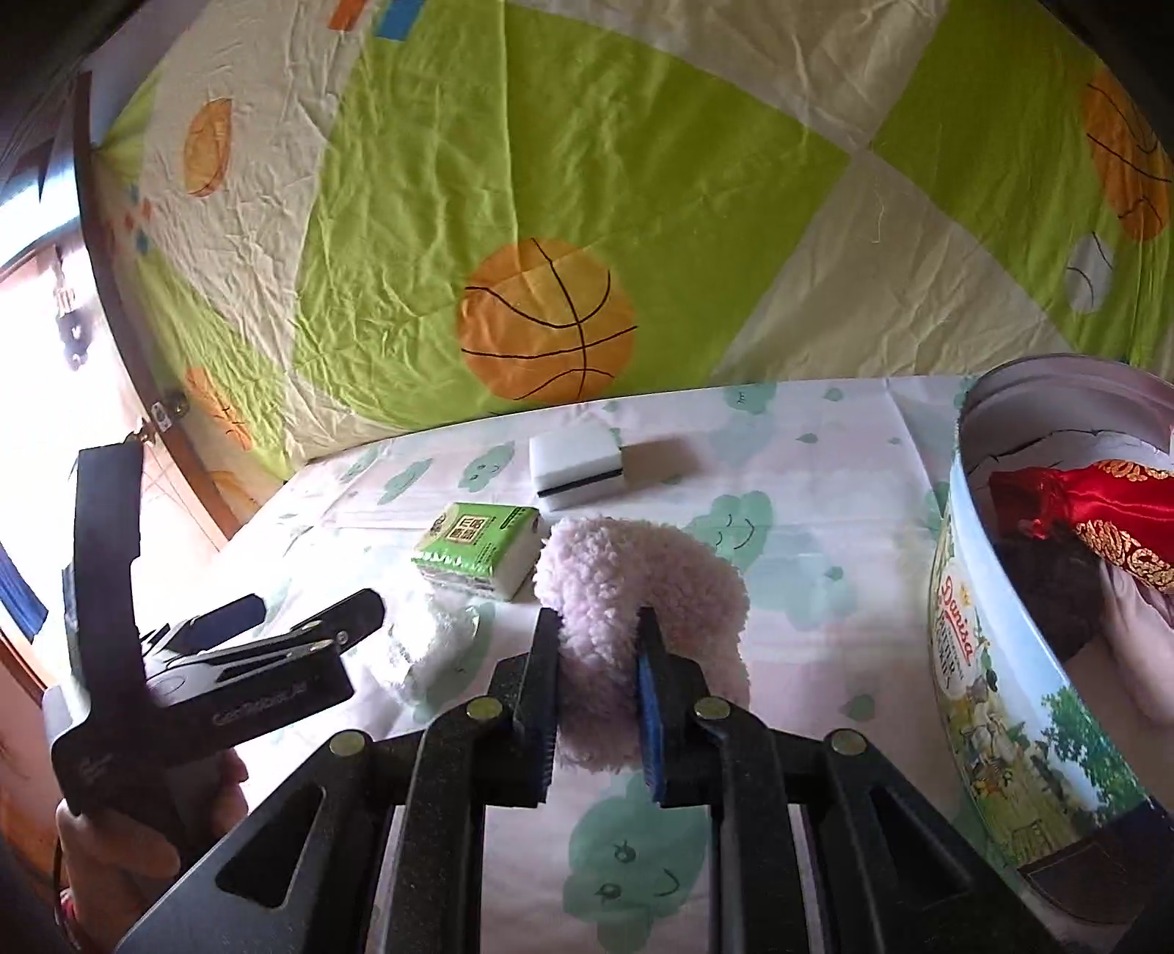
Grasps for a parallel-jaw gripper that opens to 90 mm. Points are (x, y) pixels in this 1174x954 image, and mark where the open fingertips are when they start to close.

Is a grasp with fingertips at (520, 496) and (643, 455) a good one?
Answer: Yes

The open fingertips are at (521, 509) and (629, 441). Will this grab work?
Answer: Yes

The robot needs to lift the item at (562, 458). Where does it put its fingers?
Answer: [[525, 488], [637, 452]]

